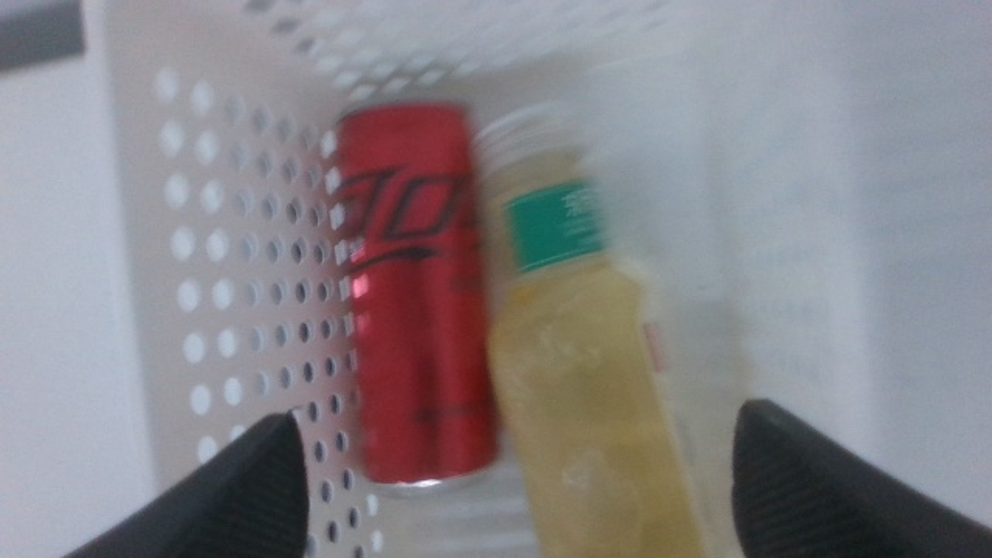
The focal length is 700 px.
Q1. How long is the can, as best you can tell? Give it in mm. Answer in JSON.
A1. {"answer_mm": 145}

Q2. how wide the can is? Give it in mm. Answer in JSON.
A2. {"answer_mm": 52}

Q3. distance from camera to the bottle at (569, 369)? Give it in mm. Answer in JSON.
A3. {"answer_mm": 229}

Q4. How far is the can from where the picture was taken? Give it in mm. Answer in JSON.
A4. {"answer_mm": 262}

